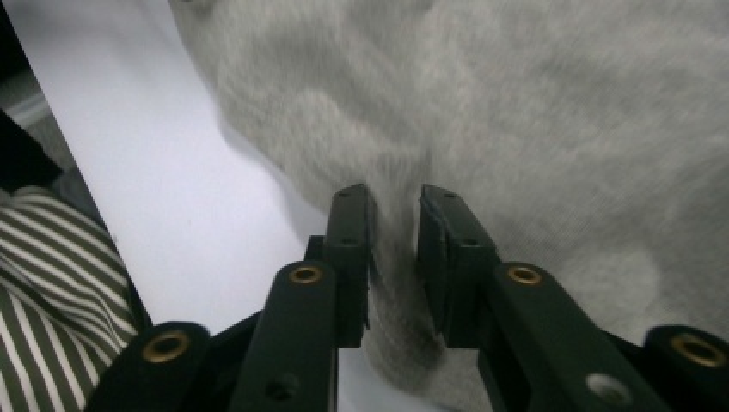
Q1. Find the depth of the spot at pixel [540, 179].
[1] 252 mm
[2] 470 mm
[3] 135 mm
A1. [3]

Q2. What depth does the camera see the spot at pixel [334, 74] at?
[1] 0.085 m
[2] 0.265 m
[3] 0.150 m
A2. [3]

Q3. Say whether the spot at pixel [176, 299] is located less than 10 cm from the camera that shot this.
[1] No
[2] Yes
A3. [1]

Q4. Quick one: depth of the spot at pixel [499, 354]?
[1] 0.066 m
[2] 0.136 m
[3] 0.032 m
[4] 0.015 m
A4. [1]

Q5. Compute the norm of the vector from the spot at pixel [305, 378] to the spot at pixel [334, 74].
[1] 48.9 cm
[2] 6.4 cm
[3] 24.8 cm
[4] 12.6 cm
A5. [4]

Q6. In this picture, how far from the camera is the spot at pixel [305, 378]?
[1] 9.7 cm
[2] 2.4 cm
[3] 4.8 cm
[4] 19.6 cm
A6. [3]

